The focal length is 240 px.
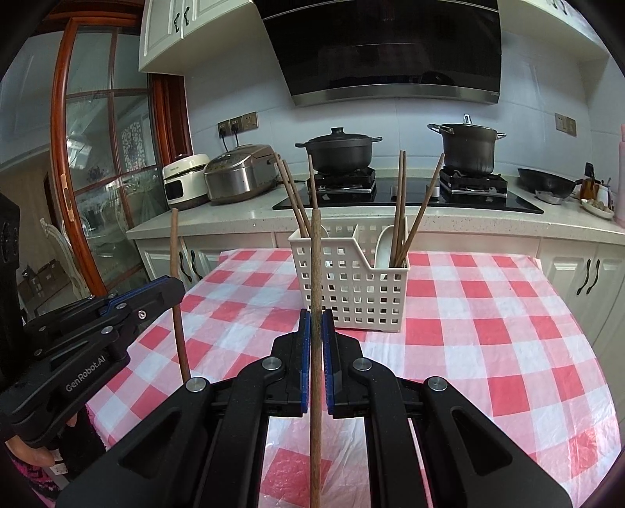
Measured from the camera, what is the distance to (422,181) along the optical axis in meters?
0.83

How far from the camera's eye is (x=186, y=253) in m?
0.80

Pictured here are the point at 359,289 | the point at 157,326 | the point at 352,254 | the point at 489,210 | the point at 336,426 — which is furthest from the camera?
the point at 489,210

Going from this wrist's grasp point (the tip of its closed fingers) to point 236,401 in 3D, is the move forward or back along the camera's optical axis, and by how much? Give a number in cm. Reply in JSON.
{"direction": "back", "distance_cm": 6.9}

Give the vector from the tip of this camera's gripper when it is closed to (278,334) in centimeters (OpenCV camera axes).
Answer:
(-5.5, 8.0, 22.7)

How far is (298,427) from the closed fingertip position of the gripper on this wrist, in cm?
16.8

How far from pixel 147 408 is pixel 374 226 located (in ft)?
1.39

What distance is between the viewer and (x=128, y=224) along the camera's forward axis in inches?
40.19

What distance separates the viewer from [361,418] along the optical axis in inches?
8.42

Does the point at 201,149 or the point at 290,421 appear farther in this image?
the point at 201,149

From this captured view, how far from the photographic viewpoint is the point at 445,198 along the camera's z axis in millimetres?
588

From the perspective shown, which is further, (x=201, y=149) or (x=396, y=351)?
(x=201, y=149)

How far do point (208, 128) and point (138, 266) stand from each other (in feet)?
2.90

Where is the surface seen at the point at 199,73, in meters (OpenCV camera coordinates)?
(-0.676, -1.100, 0.993)

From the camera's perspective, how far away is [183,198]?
3.134ft

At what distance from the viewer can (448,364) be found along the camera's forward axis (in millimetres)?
252

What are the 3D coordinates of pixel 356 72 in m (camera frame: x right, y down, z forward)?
(0.167, -0.728, 0.724)

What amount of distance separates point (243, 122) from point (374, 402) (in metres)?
1.34

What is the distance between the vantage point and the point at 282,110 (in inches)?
39.90

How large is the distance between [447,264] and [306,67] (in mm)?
878

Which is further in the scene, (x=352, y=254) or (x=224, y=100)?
(x=224, y=100)

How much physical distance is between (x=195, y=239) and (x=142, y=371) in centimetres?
54.6

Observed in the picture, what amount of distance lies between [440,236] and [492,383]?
0.37 metres

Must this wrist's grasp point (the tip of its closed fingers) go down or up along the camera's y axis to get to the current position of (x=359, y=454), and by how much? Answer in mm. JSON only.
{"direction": "down", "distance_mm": 153}

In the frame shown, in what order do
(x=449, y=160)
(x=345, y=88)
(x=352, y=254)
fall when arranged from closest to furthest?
(x=352, y=254), (x=449, y=160), (x=345, y=88)

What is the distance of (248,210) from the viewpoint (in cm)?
72.9

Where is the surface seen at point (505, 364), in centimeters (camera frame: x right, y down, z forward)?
(25.1, 13.9, 21.9)
